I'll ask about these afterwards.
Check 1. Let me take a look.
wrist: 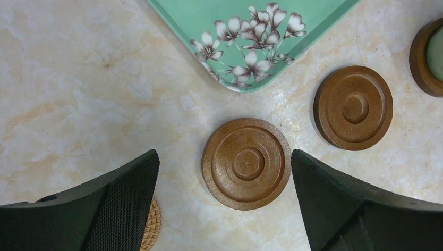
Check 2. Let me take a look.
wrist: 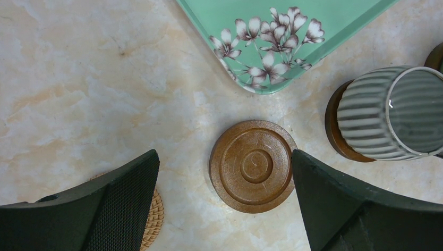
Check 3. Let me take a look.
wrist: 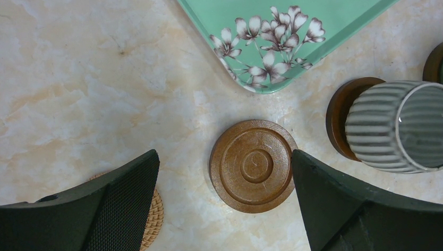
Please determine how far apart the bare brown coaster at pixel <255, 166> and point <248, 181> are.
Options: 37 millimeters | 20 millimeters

20 millimeters

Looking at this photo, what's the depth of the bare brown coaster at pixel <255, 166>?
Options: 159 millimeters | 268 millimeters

268 millimeters

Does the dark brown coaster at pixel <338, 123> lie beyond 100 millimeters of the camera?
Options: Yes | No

Yes

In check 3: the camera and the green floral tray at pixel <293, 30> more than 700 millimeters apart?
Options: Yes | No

No

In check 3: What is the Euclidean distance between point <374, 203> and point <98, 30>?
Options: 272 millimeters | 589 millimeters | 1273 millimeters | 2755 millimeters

272 millimeters

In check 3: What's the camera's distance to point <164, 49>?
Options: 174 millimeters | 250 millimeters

250 millimeters

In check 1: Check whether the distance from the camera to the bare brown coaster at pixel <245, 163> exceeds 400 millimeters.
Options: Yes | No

No

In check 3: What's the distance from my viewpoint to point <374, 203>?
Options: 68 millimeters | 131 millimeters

68 millimeters

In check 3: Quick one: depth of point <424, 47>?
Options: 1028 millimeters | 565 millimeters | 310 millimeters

310 millimeters

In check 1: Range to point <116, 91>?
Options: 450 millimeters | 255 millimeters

255 millimeters

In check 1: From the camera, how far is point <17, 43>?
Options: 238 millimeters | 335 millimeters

238 millimeters

